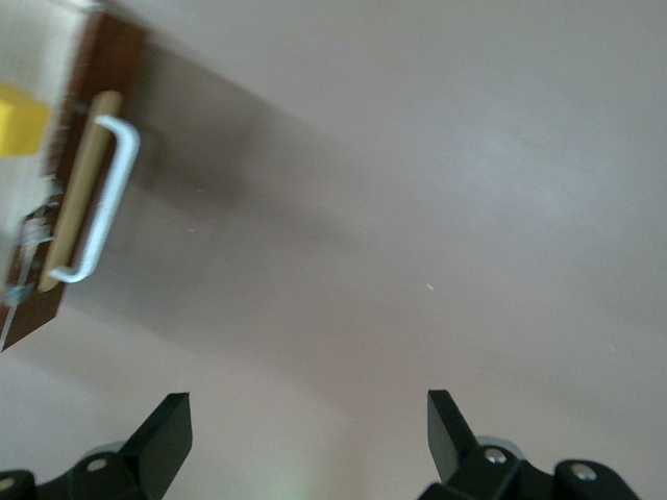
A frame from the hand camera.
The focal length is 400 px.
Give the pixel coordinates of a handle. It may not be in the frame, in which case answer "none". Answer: (105, 199)
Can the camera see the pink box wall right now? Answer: No
